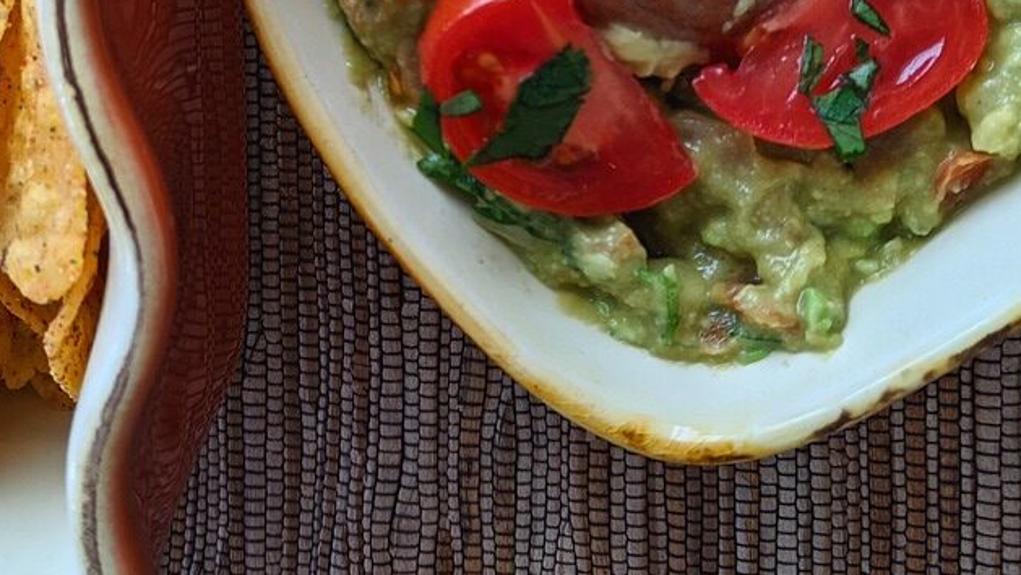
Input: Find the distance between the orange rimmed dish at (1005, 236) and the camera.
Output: 28.9 cm
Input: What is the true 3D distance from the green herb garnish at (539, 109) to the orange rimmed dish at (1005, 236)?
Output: 6.0 cm
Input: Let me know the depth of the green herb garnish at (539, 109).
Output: 28.6 cm
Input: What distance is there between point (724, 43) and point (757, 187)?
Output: 1.8 cm
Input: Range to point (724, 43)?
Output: 29.1 cm
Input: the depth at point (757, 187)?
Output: 28.8 cm
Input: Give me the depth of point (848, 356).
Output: 29.1 cm
